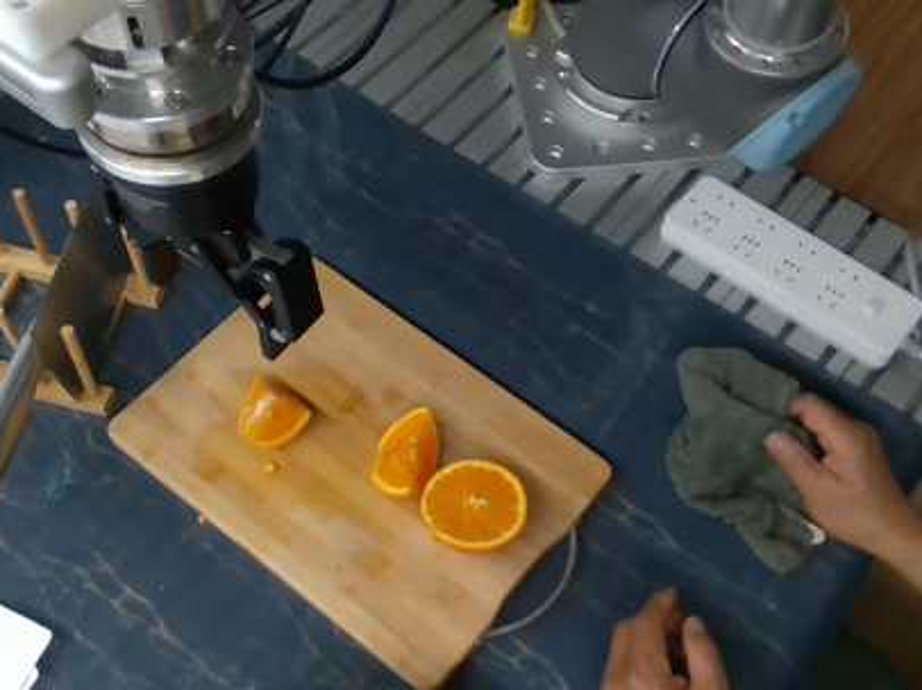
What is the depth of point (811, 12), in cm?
78.0
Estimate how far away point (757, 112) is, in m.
0.86
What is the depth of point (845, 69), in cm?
84.9
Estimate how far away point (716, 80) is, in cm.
86.8
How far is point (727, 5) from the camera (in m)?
0.82
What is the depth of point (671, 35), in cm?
90.0
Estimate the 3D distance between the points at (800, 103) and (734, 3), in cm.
9.9
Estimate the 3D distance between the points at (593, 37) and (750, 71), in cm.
17.8
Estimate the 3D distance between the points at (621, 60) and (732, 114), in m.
0.13
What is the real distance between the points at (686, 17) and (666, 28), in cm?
1.9
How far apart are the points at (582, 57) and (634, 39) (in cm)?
7.7
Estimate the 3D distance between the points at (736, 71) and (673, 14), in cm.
9.5
